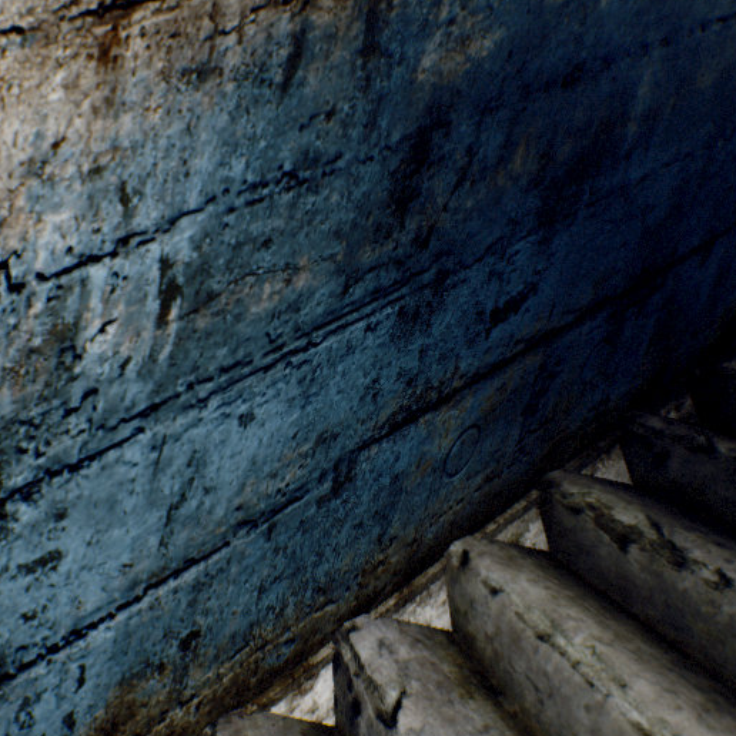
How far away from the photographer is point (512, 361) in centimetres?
106

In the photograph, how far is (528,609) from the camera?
0.91 m

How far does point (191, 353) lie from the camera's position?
2.39 ft

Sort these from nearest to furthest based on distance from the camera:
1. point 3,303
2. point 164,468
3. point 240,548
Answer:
point 3,303
point 164,468
point 240,548

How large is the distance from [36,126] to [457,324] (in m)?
0.76

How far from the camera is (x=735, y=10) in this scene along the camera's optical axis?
113cm

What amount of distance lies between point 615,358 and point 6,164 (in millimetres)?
1324

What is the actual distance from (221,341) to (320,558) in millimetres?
495

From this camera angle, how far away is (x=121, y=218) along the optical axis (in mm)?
642

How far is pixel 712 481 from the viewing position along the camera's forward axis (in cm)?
109

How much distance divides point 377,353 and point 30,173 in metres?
0.60

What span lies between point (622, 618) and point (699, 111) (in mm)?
1210

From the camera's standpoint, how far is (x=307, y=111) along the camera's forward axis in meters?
0.72

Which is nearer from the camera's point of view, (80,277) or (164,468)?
(80,277)

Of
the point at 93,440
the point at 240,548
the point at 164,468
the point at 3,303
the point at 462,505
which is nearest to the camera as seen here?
the point at 3,303

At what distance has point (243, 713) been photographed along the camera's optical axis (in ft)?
3.03

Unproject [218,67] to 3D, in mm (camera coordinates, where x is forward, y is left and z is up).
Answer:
(652, 220, 442)

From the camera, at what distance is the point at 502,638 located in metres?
0.93

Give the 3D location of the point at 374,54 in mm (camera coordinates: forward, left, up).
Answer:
(752, -10, 526)

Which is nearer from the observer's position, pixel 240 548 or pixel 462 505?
pixel 240 548

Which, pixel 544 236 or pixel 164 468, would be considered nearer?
pixel 164 468

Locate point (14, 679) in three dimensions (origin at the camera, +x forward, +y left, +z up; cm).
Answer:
(72, 56, -49)

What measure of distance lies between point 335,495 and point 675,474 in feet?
2.80
